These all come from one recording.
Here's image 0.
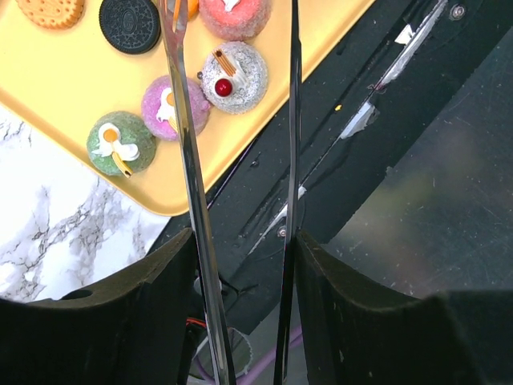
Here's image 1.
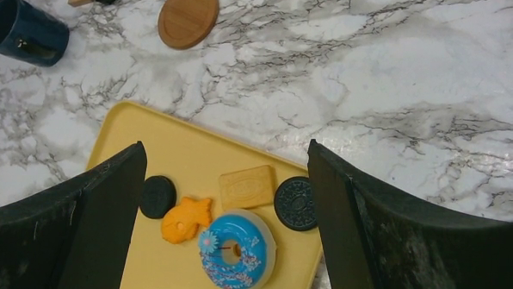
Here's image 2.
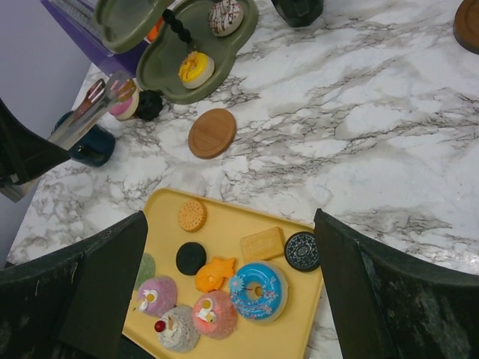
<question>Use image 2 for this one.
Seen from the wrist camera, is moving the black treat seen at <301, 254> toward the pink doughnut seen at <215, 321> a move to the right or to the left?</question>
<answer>Left</answer>
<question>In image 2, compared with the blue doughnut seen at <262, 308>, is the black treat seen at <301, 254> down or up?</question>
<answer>Up</answer>
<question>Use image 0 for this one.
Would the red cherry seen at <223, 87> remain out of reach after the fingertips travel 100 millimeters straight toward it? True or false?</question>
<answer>True</answer>
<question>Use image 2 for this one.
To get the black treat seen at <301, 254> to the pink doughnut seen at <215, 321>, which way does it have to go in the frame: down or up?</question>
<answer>Down</answer>
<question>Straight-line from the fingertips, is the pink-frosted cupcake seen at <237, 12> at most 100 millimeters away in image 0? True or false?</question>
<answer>False</answer>
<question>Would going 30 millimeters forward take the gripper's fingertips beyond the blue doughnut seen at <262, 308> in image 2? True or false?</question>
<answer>True</answer>
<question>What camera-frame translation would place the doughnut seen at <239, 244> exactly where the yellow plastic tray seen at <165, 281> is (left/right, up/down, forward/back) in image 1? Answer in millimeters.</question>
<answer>Left: 75 millimeters, down: 55 millimeters, forward: 44 millimeters</answer>
